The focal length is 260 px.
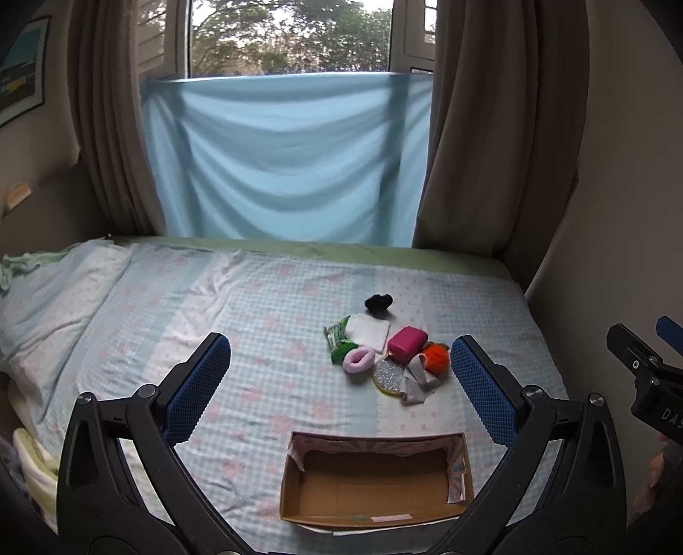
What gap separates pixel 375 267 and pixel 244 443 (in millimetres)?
654

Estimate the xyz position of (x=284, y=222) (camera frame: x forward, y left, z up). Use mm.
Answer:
(1178, 262, 180)

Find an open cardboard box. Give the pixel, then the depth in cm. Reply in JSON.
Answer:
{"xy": [376, 480], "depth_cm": 37.7}

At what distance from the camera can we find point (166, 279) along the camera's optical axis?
78.9cm

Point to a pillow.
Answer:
(47, 299)

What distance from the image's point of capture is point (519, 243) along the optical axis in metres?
0.869

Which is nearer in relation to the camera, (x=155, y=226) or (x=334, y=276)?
(x=334, y=276)

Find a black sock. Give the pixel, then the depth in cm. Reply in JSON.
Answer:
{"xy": [378, 302], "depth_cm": 70.1}

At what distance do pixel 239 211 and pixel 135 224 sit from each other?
55.6cm

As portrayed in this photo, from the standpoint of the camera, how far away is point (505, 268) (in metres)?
0.903

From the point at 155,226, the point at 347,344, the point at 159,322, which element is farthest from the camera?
the point at 155,226

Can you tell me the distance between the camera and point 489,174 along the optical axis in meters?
0.745

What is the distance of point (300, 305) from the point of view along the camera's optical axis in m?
0.736

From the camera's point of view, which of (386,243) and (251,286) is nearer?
(251,286)

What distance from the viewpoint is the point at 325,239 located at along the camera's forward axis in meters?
1.225

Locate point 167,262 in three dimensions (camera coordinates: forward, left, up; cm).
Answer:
(85.6, 67.0, -0.3)

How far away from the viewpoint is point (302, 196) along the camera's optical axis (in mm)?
1098

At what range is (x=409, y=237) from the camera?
1.174 m

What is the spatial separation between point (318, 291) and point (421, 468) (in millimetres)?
560

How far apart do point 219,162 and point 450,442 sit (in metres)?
1.244

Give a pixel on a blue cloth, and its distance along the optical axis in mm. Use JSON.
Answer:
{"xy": [282, 158], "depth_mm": 996}
